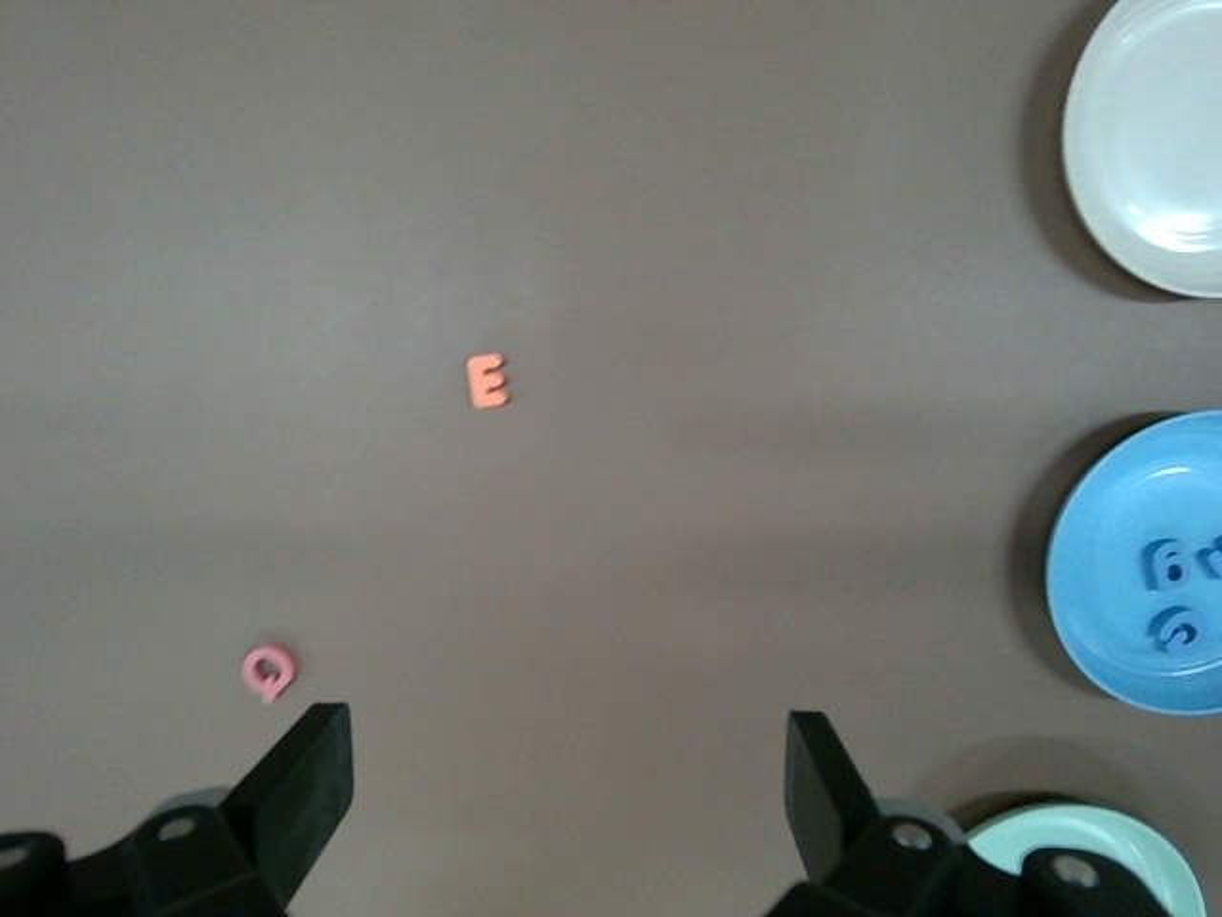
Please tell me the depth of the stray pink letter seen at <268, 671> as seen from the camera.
19.6 inches from the camera.
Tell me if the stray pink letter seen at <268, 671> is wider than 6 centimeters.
no
